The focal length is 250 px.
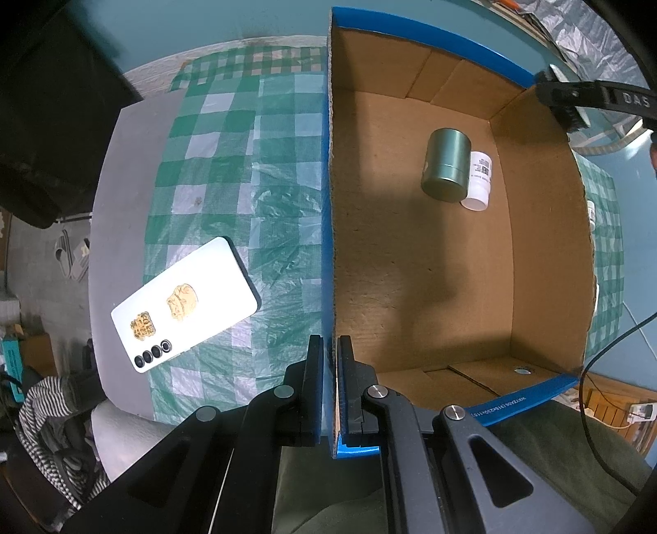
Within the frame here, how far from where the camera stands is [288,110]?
0.218 meters

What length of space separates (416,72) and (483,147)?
0.124 m

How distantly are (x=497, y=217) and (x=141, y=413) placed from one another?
464 mm

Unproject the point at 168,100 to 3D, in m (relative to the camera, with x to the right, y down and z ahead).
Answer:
(-0.193, -0.215, 0.207)

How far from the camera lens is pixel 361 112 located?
0.729 ft

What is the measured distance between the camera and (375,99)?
0.224 m

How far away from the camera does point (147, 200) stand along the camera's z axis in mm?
205

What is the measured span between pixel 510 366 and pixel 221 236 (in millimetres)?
312

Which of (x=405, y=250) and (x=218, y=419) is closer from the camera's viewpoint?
(x=218, y=419)

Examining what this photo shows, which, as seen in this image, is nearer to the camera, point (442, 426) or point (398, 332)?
point (442, 426)

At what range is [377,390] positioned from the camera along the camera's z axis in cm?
7.7

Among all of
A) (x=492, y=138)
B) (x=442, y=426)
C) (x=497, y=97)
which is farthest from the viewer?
(x=492, y=138)

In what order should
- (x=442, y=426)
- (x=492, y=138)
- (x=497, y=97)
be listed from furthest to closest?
(x=492, y=138)
(x=497, y=97)
(x=442, y=426)

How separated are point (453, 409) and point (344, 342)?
0.058m

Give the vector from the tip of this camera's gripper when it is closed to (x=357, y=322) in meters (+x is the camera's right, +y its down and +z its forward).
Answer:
(0.027, 0.006, 0.087)

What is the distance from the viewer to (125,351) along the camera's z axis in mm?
199

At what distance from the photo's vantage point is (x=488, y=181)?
199 mm

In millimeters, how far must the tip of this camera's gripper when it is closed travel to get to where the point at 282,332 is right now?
93

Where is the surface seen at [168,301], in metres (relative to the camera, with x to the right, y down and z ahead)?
(-0.147, 0.024, 0.201)

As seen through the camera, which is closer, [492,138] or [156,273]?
[156,273]

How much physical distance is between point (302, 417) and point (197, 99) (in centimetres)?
32.0

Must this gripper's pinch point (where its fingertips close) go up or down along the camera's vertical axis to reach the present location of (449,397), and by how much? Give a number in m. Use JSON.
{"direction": "down", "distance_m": 0.058}

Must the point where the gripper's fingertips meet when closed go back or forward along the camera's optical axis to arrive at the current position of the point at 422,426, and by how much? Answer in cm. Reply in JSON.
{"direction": "back", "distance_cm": 6.5}

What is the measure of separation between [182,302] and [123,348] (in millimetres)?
103

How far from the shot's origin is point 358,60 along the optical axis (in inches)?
6.78

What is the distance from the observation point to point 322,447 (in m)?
0.215

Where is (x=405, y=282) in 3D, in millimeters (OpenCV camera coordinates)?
(71, 6, 222)
